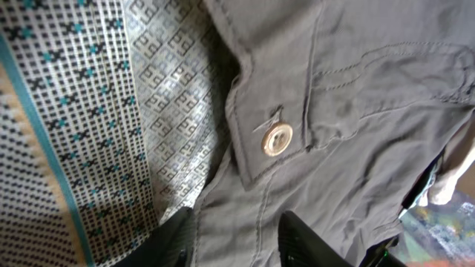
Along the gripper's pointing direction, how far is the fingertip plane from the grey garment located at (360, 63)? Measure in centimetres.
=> 5 centimetres
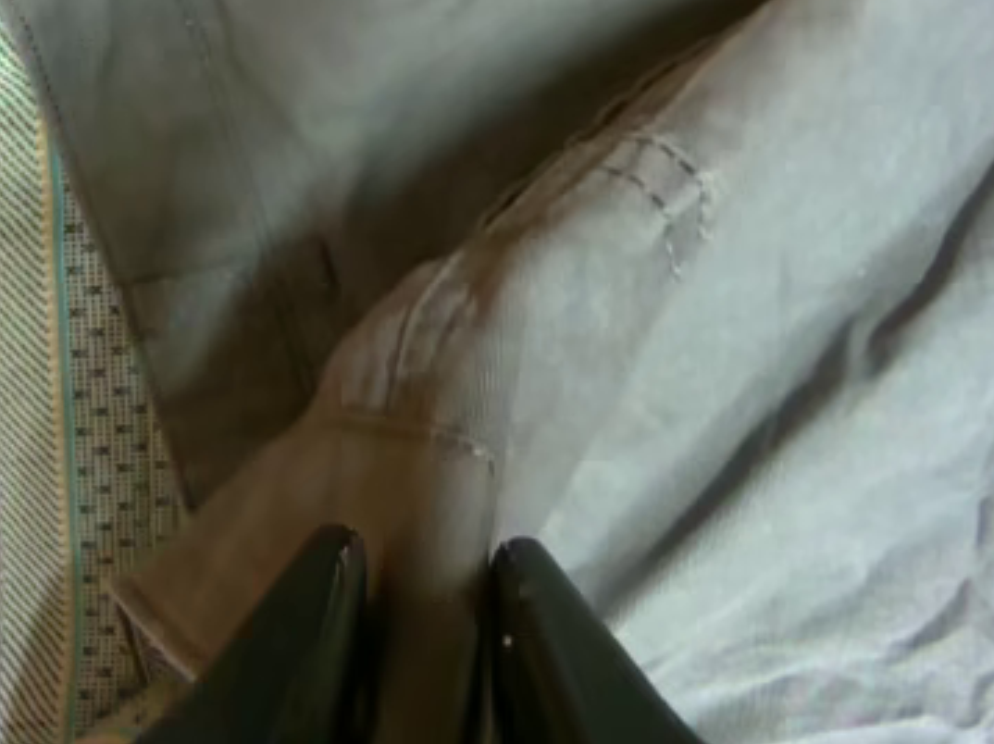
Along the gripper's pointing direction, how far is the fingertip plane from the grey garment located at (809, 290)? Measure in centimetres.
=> 12 centimetres
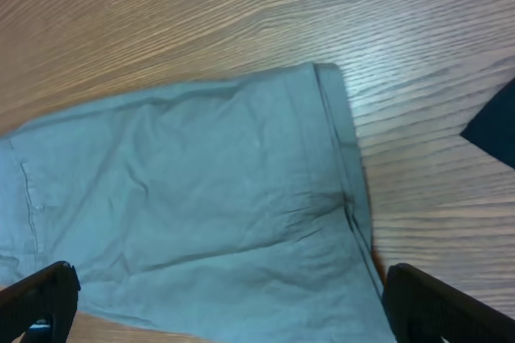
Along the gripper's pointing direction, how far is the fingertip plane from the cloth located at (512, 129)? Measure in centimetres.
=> 18 centimetres
